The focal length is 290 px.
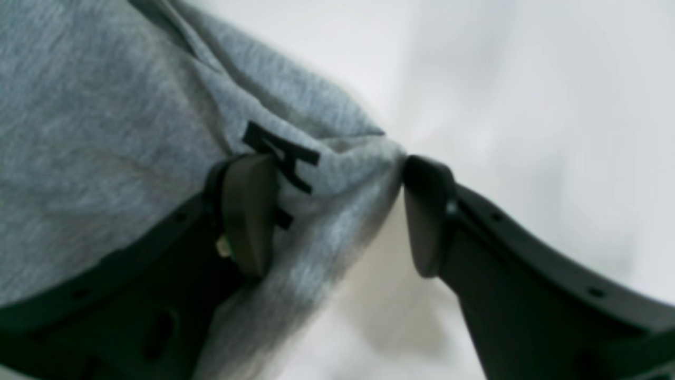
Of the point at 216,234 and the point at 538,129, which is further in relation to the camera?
the point at 538,129

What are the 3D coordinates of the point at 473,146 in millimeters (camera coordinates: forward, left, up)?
(125, -59, 19)

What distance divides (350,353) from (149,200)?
9.9cm

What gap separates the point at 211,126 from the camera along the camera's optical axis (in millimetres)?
115

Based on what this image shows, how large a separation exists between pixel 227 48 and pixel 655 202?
18.6 cm

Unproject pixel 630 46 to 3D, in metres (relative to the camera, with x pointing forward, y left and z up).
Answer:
(0.126, -0.130, 0.064)

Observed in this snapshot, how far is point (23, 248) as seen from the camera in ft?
0.354

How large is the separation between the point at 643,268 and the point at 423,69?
0.121 metres

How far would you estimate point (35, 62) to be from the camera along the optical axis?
115 mm

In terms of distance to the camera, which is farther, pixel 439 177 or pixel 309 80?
pixel 309 80

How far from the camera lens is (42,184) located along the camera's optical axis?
0.366ft

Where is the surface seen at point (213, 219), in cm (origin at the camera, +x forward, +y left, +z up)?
(8.1, 3.5, -0.8)

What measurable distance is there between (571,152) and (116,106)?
0.620 feet

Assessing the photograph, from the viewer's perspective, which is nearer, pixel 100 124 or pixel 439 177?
pixel 439 177

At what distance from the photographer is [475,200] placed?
8.1cm

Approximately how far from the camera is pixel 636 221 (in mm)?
116

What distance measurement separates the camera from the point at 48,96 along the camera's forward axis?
0.378 ft

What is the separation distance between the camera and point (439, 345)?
0.373 ft

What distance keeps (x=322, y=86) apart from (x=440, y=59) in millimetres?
58

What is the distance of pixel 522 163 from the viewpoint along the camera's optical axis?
122 millimetres

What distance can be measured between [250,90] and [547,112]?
0.127 meters
